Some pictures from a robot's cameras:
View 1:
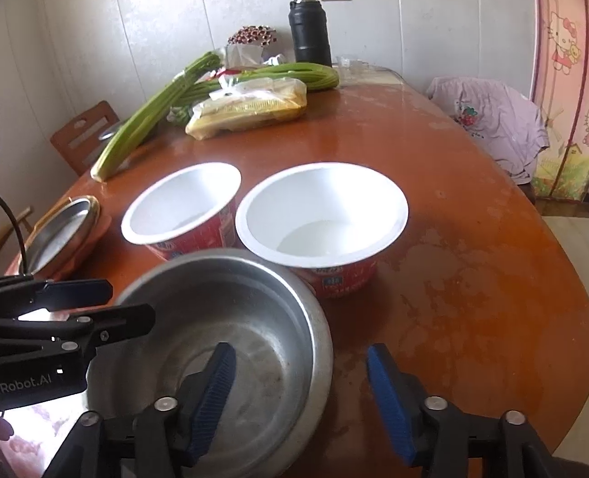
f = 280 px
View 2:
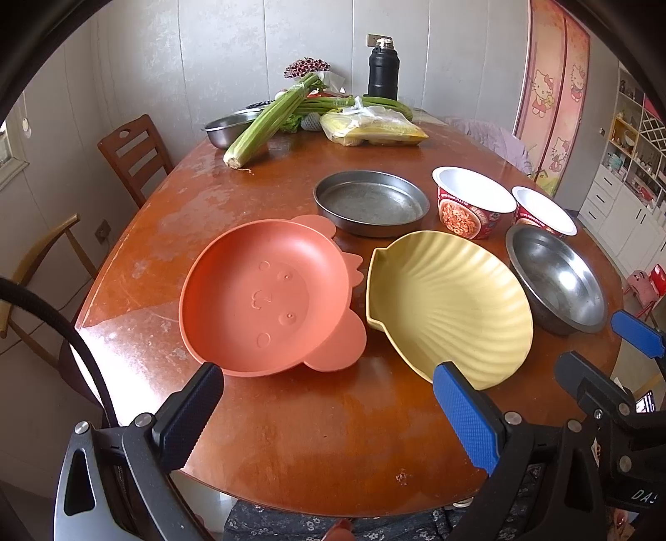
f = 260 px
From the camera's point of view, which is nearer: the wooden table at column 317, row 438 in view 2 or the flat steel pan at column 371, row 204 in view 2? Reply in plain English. The closer one is the wooden table.
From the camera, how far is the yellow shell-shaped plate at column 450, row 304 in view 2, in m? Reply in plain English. Maybe 0.197 m.
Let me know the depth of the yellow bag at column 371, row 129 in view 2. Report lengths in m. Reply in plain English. 0.421 m, roughly.
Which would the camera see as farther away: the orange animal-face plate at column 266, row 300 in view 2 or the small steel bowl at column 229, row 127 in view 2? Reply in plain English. The small steel bowl is the farther one.
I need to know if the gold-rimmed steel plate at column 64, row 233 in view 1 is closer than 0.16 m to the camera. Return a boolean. false
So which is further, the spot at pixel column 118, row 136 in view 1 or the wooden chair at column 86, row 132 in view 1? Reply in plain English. The wooden chair at column 86, row 132 in view 1 is deeper.
